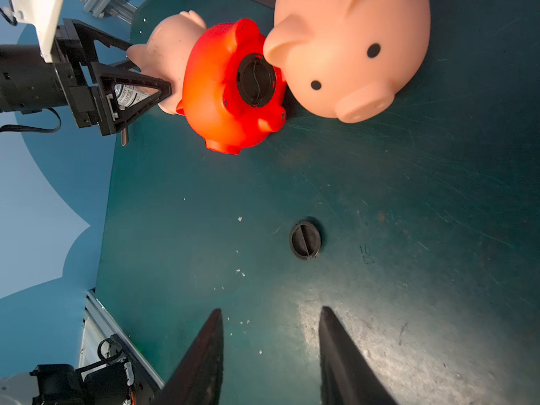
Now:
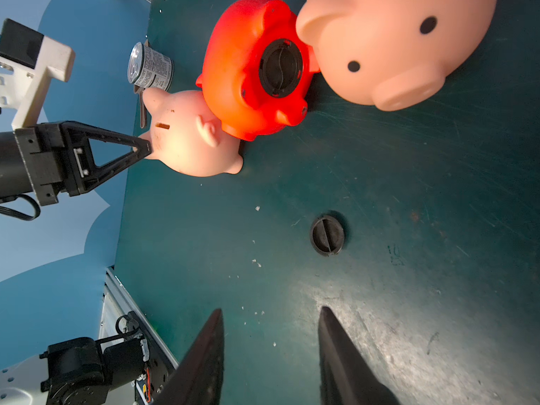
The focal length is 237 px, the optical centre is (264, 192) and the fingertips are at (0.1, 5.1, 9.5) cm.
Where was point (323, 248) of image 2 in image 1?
[302, 253]
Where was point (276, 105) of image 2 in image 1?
[257, 114]
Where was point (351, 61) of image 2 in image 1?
[313, 81]
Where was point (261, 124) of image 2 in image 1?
[243, 135]
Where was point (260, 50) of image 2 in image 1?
[236, 64]
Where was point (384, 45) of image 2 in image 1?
[339, 67]
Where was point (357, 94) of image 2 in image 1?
[322, 108]
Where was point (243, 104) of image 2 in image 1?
[225, 113]
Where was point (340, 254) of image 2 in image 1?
[318, 257]
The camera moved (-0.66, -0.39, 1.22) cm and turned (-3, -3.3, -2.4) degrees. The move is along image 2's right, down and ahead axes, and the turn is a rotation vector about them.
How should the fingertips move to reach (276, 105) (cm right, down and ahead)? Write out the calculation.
Same point in image 1: (257, 114)
Lens distortion: small
Without the rotation = (257, 114) rotated by (3, 3.3, 2.4) degrees = (274, 100)
Parallax in y = 100 - 105 = -5 px, too small to triangulate
Depth: about 22.5 cm
Right of the camera: about 1.2 cm
Down from the camera: about -7.7 cm
Offset = (right, down, depth) - fingertips = (1.2, -7.7, 22.5) - (0.1, 5.1, 9.5) = (1.1, -12.8, 13.0) cm
If I closed now, would that point be between the fingertips? no
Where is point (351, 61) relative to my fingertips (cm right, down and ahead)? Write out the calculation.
Same point in image 1: (313, 81)
Lens distortion: small
Without the rotation = (313, 81) rotated by (3, 3.3, 2.4) degrees = (334, 66)
Parallax in x = 334 - 351 = -17 px
Pixels from centre = 334 - 264 = 70 px
Depth = (focal length * move right - pixels from centre * move ahead) / parallax = (237 * (-0.66) - 70 * 1.22) / (-17) = (-156.42 - 85.4) / (-17) = -241.82 / (-17) = 14.2 cm
Right of the camera: about 5.2 cm
Down from the camera: about -7.3 cm
Offset = (right, down, depth) - fingertips = (5.2, -7.3, 14.2) - (0.1, 5.1, 9.5) = (5.1, -12.4, 4.7) cm
If I closed now, would that point be between the fingertips? no
